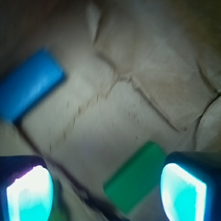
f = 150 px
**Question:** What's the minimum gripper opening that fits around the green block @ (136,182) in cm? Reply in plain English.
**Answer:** My estimate is 3.4 centimeters.

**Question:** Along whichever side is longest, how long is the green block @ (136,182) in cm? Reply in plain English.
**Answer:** 6.4 centimeters end to end.

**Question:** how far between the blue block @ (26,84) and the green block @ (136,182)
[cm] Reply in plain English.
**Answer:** Just about 12.8 centimeters.

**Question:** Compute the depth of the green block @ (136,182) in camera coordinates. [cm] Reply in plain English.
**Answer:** The camera is 13.4 centimeters from the green block @ (136,182).

